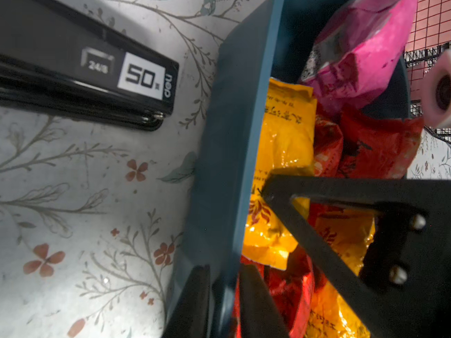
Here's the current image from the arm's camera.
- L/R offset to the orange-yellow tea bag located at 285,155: 0.037 metres to the right
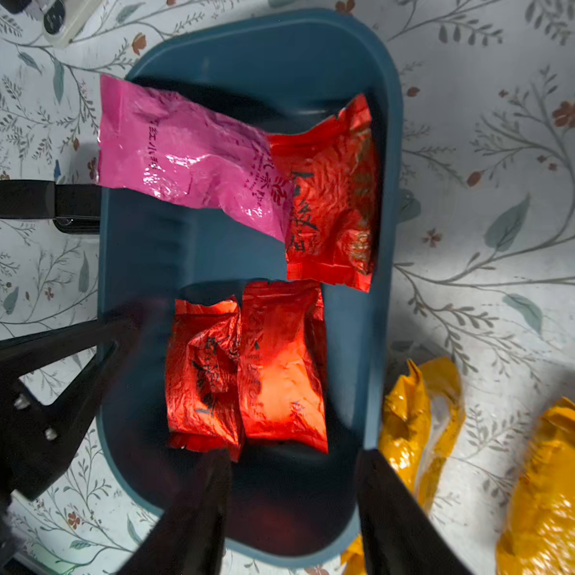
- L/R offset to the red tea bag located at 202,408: 0.061 metres to the left
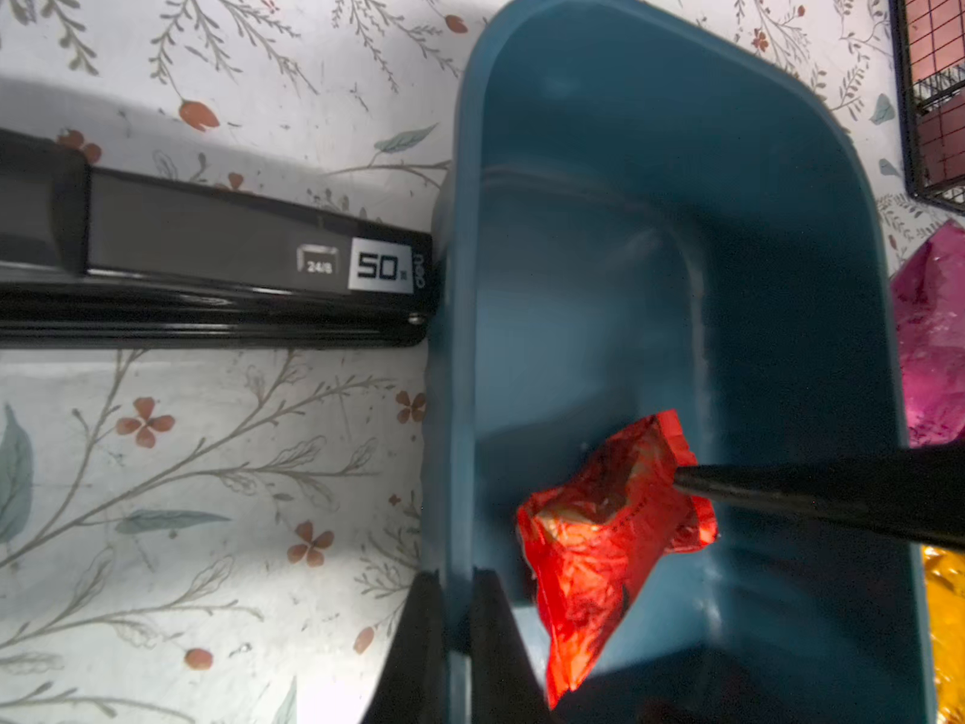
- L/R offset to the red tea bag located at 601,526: 0.046 metres to the right
